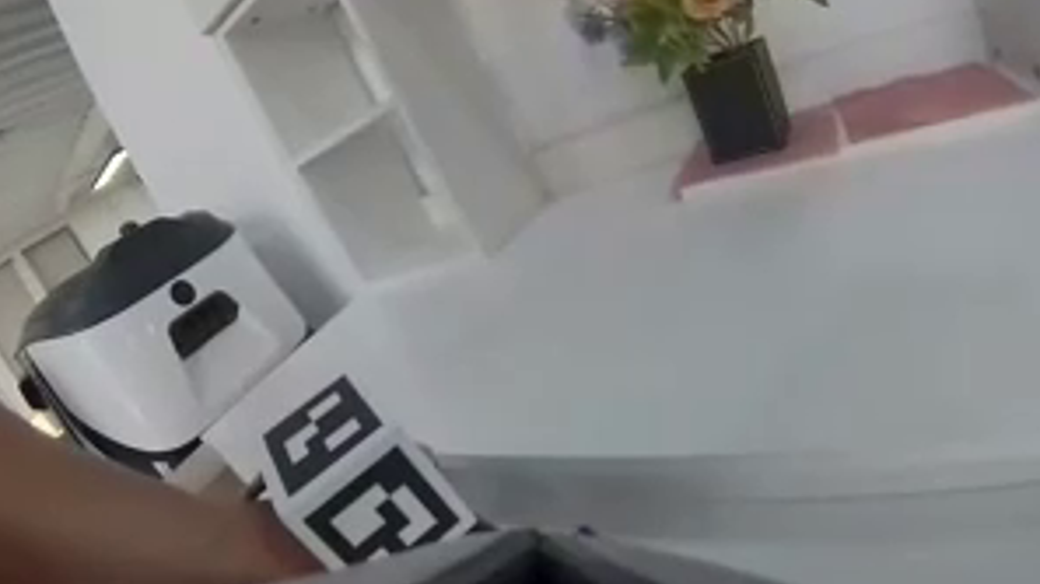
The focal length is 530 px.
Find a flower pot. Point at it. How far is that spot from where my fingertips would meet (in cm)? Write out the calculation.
Where the fingertips would meet: at (527, 535), depth ≈ 10.7 cm
Flower pot: at (737, 96), depth ≈ 55.2 cm
Forward = object depth - fingertip depth = 55.2 - 10.7 = 44.5 cm
Right of the fingertips ≈ 20.3 cm
Down from the fingertips ≈ -26.4 cm
Straight-line distance = sqrt(forward^2 + right^2 + down^2) = sqrt(44.5^2 + 20.3^2 + (-26.4)^2) = 55.6 cm
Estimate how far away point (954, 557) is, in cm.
25.4
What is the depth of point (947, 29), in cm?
54.9
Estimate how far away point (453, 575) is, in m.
0.09
